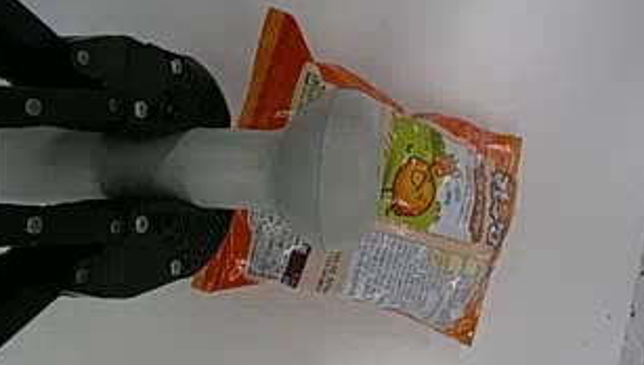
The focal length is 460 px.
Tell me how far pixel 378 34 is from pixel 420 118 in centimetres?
8.6

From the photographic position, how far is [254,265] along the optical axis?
0.27 metres

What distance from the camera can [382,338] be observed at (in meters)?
0.36

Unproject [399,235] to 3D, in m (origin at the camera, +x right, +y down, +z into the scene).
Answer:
(0.049, 0.033, 0.281)

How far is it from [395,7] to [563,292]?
318 millimetres

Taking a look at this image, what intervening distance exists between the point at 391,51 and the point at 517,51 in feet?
0.43

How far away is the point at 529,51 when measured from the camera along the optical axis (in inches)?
15.44

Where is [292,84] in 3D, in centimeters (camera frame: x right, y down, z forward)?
(-1.7, -5.9, 27.5)

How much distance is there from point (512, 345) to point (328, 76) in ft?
1.02

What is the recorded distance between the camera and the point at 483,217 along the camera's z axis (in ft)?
1.04

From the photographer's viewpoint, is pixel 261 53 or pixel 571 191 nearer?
pixel 261 53

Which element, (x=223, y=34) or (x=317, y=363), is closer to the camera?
(x=223, y=34)

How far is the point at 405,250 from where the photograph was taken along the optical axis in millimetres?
285

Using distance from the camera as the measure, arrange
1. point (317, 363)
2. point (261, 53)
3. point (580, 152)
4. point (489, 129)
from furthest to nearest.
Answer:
point (580, 152) > point (489, 129) > point (317, 363) > point (261, 53)

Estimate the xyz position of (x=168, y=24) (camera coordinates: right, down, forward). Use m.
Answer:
(-0.093, -0.098, 0.287)

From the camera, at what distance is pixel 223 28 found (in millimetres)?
299

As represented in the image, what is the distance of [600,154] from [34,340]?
486 millimetres

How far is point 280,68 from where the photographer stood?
0.27 m

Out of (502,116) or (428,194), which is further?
(502,116)

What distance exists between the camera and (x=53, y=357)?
0.28m

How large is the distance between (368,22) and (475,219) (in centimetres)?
16.5

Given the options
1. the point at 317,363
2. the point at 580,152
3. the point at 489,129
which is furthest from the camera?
the point at 580,152

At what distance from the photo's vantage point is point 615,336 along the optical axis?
0.47 meters
